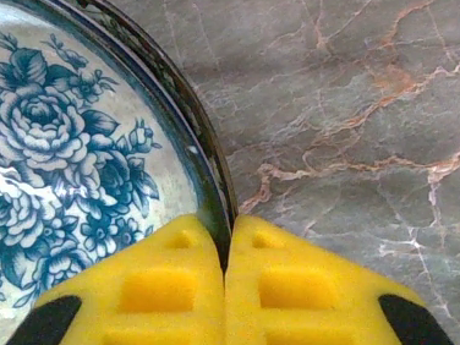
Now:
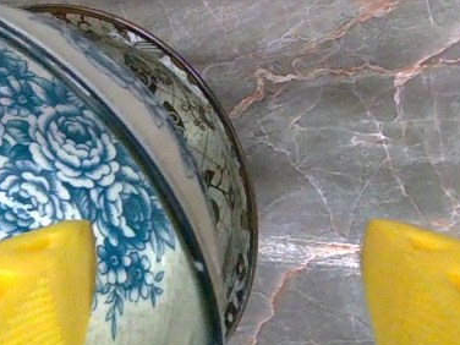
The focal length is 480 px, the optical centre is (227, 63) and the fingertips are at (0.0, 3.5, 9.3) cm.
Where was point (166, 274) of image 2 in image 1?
out of view
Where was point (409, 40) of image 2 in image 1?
[443, 128]
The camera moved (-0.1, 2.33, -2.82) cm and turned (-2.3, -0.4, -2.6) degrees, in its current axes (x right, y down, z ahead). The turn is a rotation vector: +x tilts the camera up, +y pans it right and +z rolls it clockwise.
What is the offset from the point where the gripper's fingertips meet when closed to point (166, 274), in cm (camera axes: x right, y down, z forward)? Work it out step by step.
Match in image 1: out of view, so can't triangulate
Estimated depth ≈ 11.7 cm
Right of the camera = (x - centre x) × depth / focal length = (166 - 227) × 11.7 / 480 = -1.5 cm
Down from the camera = (y - centre y) × depth / focal length = (274 - 63) × 11.7 / 480 = 5.1 cm
Offset = (right, down, depth) - fingertips = (-1.5, 5.1, 11.7) - (0.0, 3.5, 9.3) = (-1.5, 1.6, 2.4) cm
Is that point where the fingertips would close? no
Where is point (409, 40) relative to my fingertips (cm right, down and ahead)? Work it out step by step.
Match in image 1: (443, 128)
Lens distortion: small
With the camera's turn undone = (443, 128) rotated by (2.3, 0.4, 2.6) degrees = (443, 118)
Shift in y = 118 - 40 = 78 px
Pixels from centre = 118 - 63 = 55 px
Depth = (focal length × move down - pixels from centre × move ahead) / shift = (480 × 2.33 - 55 × (-2.82)) / 78 = (1118.4 - (-155.1)) / 78 = 1273.5 / 78 = 16.3 cm
Right of the camera = (x - centre x) × depth / focal length = (409 - 227) × 16.3 / 480 = 6.2 cm
Down from the camera = (y - centre y) × depth / focal length = (40 - 63) × 16.3 / 480 = -0.8 cm
Offset = (right, down, depth) - fingertips = (6.2, -0.8, 16.3) - (0.0, 3.5, 9.3) = (6.2, -4.3, 7.0) cm
Is that point where the fingertips would close? no
